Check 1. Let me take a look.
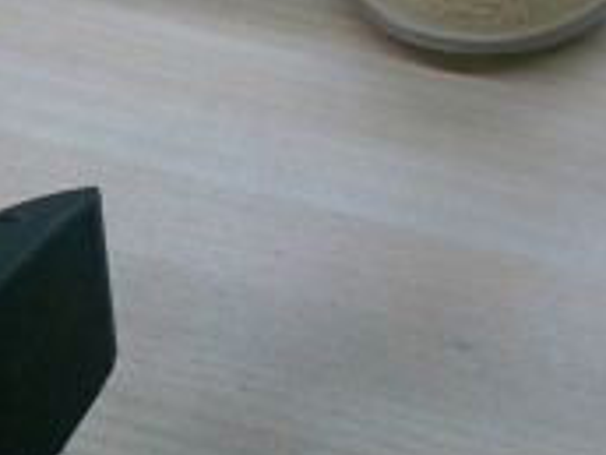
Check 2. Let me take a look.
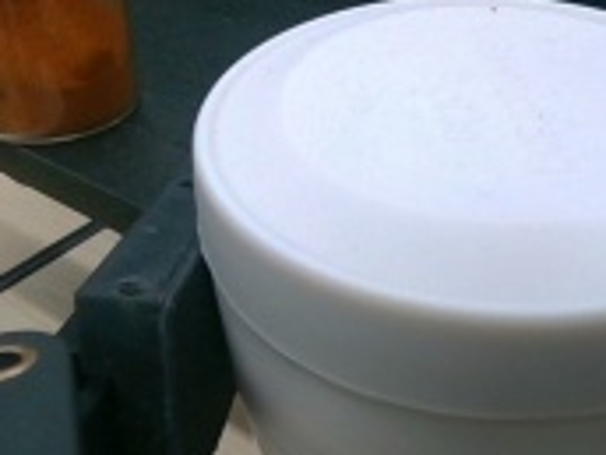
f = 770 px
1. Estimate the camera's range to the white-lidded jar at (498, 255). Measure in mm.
Roughly 59 mm.
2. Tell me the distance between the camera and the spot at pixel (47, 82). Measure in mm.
Roughly 247 mm.
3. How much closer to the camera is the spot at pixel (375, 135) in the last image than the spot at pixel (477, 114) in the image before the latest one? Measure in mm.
128 mm.
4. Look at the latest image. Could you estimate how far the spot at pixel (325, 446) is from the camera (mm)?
Roughly 71 mm.
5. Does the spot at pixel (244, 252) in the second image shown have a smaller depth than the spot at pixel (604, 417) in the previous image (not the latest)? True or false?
True.
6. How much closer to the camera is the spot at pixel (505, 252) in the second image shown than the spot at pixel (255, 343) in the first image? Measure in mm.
110 mm.
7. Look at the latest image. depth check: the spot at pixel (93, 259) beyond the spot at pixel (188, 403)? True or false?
True.
